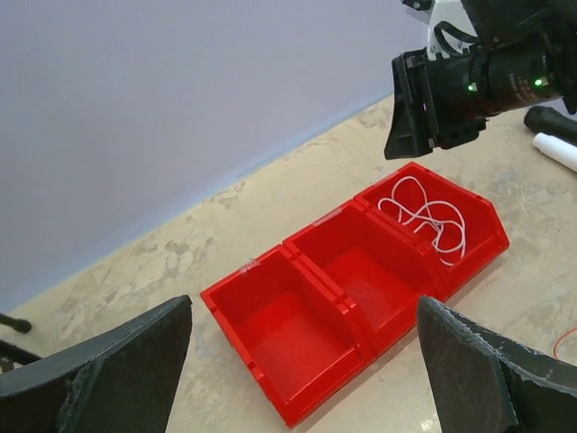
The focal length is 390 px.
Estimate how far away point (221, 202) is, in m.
0.71
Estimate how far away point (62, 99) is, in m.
0.54
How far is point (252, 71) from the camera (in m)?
0.70
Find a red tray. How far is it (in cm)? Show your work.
Pixel: (312, 312)
Edges: (323, 217), (402, 335)
Apparent size = sqrt((402 - 323)**2 + (335 - 217)**2) = 142 px
True size ~ 18.2 cm
Distance from the camera = focal length * true size / apparent size = 390 * 18.2 / 142 = 50.0 cm
